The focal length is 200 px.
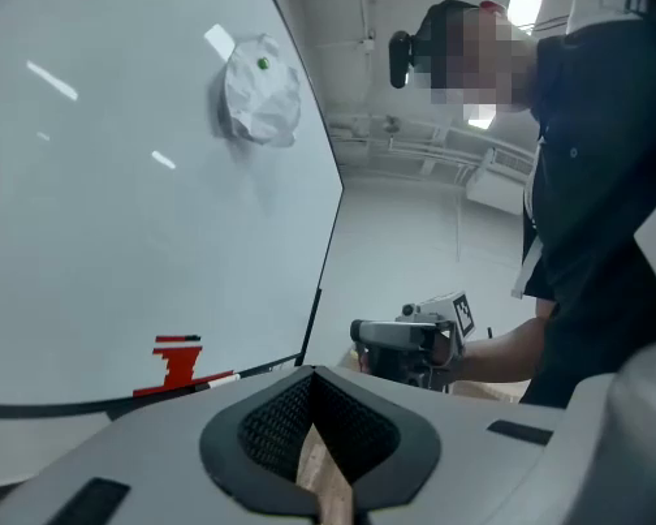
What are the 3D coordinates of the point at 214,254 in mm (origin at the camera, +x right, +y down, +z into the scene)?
(-212, -16, 332)

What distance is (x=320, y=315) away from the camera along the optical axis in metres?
2.391

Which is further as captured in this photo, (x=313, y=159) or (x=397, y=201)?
(x=397, y=201)

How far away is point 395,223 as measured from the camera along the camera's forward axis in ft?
8.525

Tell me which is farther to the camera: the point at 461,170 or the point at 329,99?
the point at 461,170

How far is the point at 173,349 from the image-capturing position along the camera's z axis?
0.260m

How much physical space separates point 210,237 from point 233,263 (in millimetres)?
84

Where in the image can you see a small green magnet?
(263,61)

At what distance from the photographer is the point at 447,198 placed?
260.0 centimetres

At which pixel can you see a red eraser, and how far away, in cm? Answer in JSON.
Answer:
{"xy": [177, 360], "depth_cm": 26.7}

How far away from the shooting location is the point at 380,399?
0.225 feet

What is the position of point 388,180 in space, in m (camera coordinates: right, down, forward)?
(0.909, -1.217, 2.777)

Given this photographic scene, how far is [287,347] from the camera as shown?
0.700 metres

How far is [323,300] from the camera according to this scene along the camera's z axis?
2.442 metres

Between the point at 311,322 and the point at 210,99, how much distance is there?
2.949ft

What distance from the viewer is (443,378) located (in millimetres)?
224

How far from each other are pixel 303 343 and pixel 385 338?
76.0 centimetres

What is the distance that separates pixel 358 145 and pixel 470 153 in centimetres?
144.8

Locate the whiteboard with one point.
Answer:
(48,220)

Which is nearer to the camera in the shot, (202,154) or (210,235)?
(202,154)
